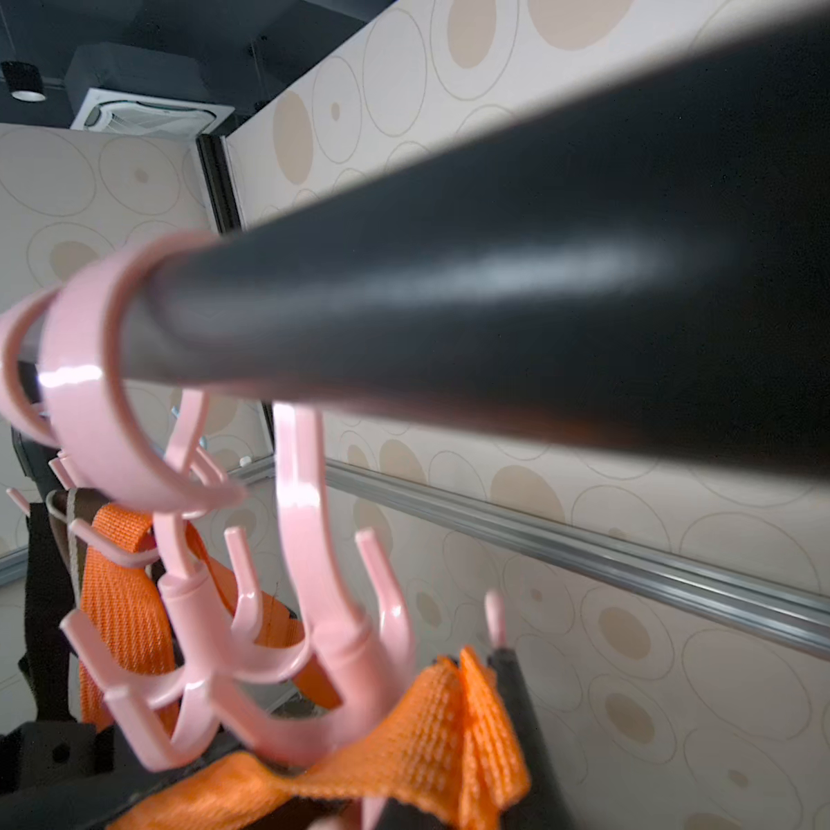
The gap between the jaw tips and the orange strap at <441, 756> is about 3 centimeters.
